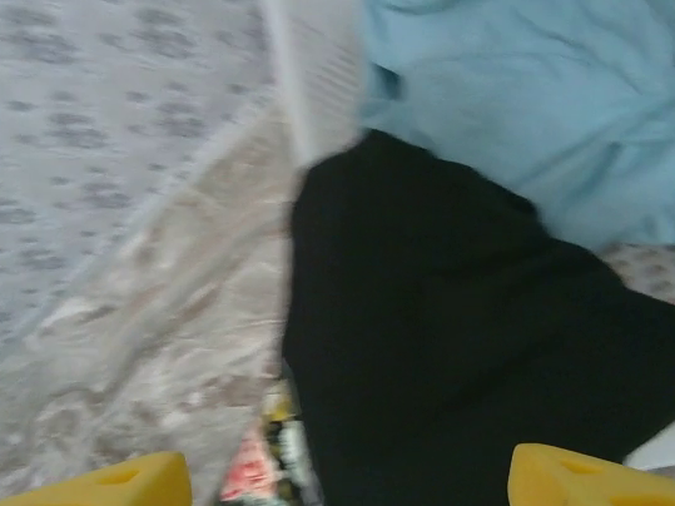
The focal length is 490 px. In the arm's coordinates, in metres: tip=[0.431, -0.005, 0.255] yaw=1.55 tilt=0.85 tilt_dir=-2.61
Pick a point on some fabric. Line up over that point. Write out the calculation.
Fabric: pixel (455, 336)
Where the gripper would land: (487, 440)
Offset right in the picture ≈ -0.010 m
Offset up in the picture ≈ 0.040 m
Picture right, in the arm's axes = (cos(yaw), sin(yaw)) = (cos(1.55), sin(1.55)) = (0.021, 1.000)
Picture up, in the arm's axes = (-sin(yaw), cos(yaw)) = (-1.000, 0.021)
Move = offset right · picture right + offset up · picture up = -0.010 · (0.021, 1.000) + 0.040 · (-1.000, 0.021) = (-0.040, -0.009) m
New position = tip + move = (0.431, -0.005) + (-0.040, -0.009) = (0.391, -0.014) m
Length of the move = √((-0.040)² + (-0.009)²) = 0.041 m
Lined up before moving (within 0.02 m)? 0.041 ≥ 0.02, so no
